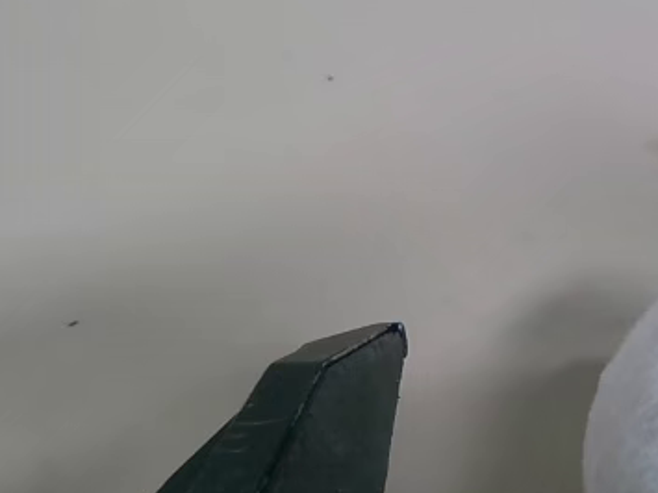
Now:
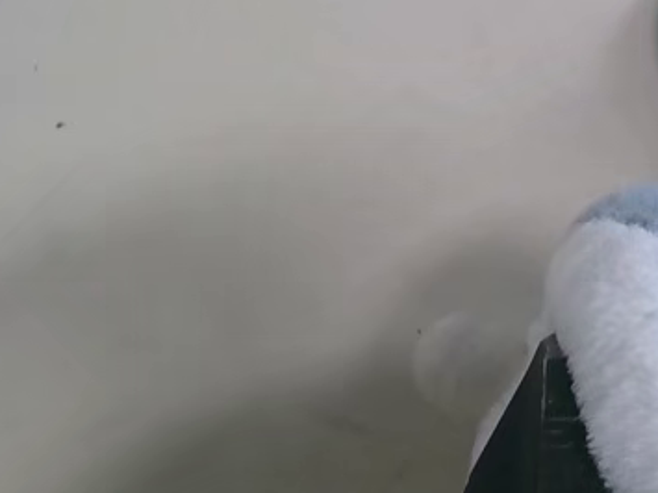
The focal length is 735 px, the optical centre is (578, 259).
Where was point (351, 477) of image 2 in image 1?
out of view
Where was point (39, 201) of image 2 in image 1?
[40, 408]
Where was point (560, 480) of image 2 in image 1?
on the gripper
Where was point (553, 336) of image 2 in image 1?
on the gripper
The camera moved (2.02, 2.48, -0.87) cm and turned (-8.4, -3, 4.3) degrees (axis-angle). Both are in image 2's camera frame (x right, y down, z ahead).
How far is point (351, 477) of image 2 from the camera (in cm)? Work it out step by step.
Same point in image 1: out of view, so can't triangulate
Depth ≈ 12.3 cm
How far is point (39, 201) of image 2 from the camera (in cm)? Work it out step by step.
Same point in image 1: (40, 408)
Lens distortion: too large to triangulate
Depth ≈ 13.9 cm
